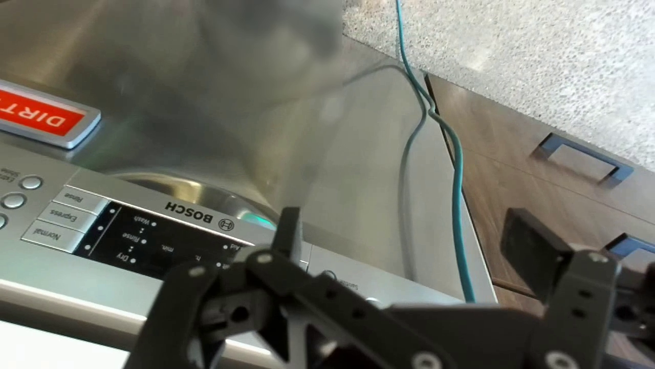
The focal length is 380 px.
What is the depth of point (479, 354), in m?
0.081
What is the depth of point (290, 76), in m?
0.572
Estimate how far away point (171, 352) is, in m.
0.079
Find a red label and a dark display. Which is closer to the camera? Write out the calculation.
Red label: pixel (38, 117), depth: about 30.4 cm
Dark display: pixel (153, 240), depth: about 25.9 cm
Compare the depths: 25.9 < 30.4
Closer: dark display
